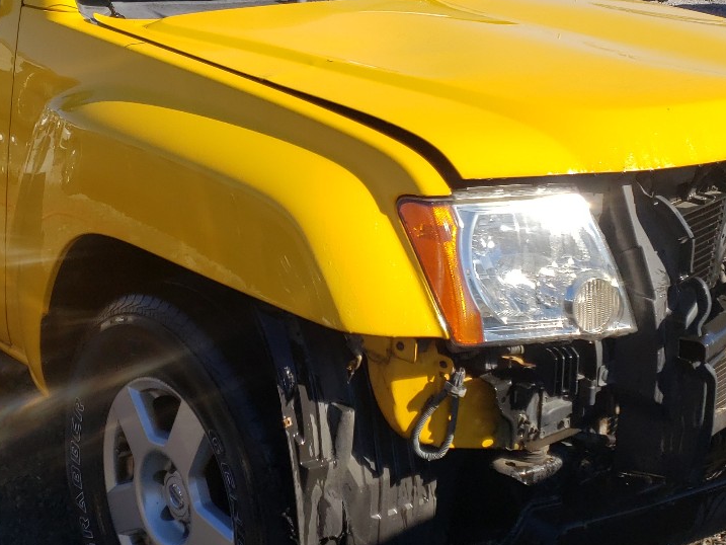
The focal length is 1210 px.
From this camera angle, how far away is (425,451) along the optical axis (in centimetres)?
222

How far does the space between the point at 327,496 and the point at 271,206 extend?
54 centimetres

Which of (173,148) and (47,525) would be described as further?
(47,525)

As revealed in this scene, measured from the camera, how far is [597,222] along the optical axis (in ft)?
7.39

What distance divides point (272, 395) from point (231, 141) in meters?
0.50

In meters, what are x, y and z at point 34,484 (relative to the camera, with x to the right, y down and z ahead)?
(-0.98, 0.63, 3.64)

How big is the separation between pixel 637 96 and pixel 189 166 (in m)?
0.87

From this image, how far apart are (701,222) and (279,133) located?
2.89 feet

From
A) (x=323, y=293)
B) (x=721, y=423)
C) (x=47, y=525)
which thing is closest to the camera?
(x=323, y=293)

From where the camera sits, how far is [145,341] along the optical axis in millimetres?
2557

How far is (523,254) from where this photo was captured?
2156 millimetres

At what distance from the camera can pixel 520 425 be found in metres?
2.26

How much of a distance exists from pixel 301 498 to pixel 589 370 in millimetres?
576

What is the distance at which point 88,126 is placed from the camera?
2.56m

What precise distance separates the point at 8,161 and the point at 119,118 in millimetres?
507

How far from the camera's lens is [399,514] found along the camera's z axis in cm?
231

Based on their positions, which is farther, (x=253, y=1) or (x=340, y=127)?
(x=253, y=1)

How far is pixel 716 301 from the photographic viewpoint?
2472 mm

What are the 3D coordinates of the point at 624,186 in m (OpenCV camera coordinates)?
(0.48, -0.16, 2.26)

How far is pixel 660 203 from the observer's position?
7.59 ft

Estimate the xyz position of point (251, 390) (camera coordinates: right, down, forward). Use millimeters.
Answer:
(-219, 229, 2385)

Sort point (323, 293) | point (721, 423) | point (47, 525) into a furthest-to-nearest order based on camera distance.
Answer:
point (47, 525) → point (721, 423) → point (323, 293)

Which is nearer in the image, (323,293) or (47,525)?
(323,293)
